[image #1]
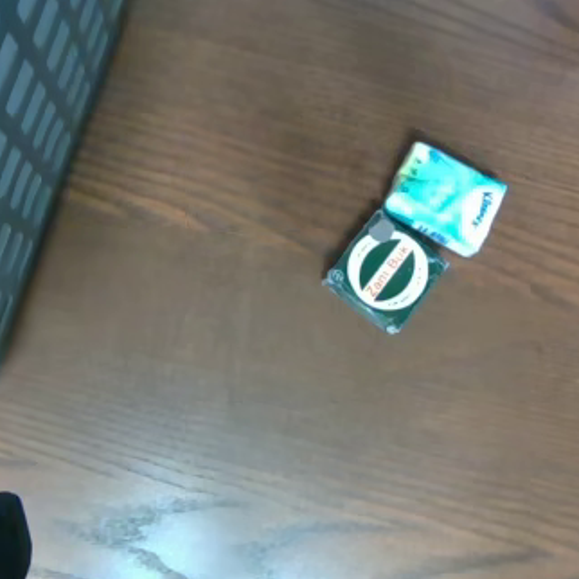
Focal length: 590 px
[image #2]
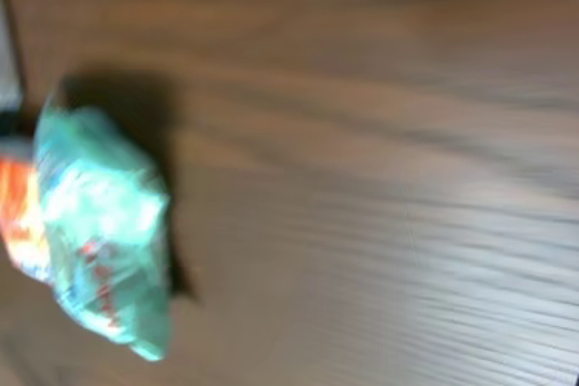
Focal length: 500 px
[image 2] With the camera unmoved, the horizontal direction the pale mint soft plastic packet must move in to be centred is right.
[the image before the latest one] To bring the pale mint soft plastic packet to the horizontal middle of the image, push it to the left.
